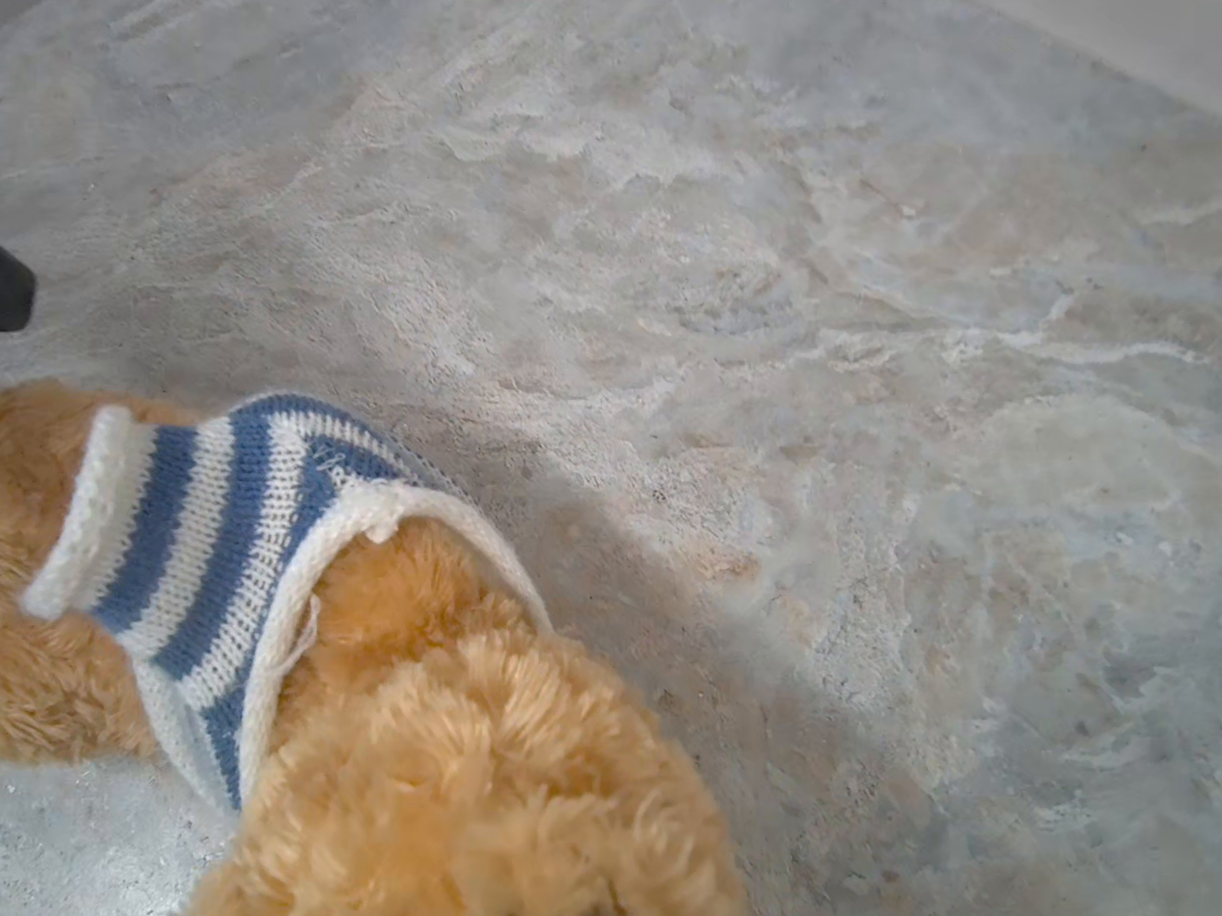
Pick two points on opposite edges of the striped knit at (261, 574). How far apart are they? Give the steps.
Physical size ~ 8.7 cm
Edges: (140, 690), (397, 446)
Size in the image = sqrt((397 - 140)**2 + (690 - 446)**2) = 354 px
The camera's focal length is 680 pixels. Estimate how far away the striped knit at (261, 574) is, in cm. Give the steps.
Distance from the camera = focal length * physical size / size in the image = 680 * 8.7 / 354 = 16.7 cm
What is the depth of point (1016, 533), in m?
0.286
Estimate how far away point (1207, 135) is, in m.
0.372
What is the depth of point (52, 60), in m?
0.424
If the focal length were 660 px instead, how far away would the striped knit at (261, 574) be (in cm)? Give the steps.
Distance from the camera = focal length * physical size / size in the image = 660 * 8.7 / 354 = 16.2 cm
